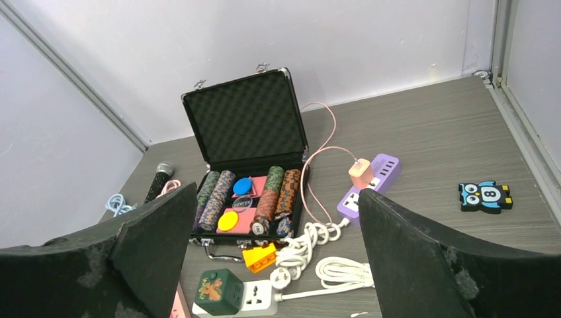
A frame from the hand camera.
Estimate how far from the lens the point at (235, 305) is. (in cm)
46.8
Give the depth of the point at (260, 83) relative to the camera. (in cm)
64.3
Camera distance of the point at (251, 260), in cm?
54.3
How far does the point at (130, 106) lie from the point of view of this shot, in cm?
102.8
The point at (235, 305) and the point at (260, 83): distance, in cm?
44.6
